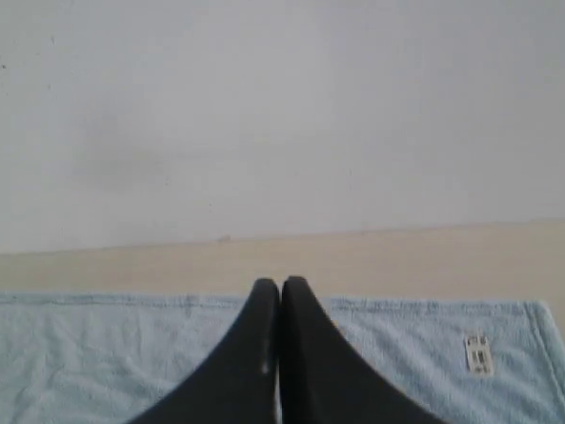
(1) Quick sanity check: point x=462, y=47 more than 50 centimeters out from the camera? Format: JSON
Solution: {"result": true}
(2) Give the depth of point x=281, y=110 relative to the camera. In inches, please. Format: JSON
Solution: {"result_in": 26.2}
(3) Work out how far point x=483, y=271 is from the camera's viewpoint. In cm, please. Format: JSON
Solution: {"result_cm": 58.4}
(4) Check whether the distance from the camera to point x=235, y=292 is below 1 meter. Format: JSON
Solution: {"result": true}
